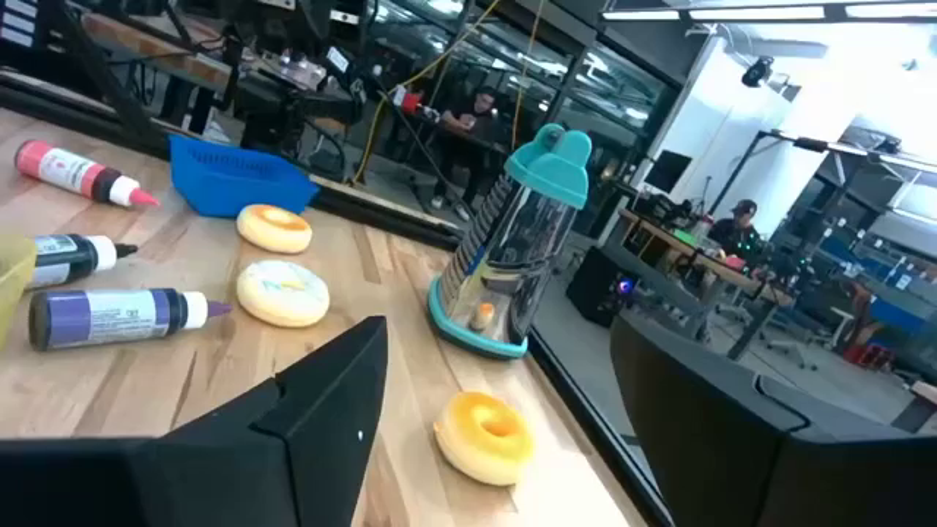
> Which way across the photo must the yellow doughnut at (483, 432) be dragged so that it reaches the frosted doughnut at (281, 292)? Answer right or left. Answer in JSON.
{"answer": "left"}
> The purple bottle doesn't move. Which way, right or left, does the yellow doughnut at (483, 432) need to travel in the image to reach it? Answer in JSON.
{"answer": "left"}
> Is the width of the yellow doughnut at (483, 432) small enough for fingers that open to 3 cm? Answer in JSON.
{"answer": false}
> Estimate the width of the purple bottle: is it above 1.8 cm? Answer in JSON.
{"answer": true}
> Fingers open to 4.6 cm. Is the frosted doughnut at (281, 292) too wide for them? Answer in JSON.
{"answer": true}
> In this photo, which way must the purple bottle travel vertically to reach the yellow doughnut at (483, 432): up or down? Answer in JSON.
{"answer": "down"}
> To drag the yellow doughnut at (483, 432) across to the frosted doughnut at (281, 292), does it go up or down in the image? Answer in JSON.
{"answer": "up"}
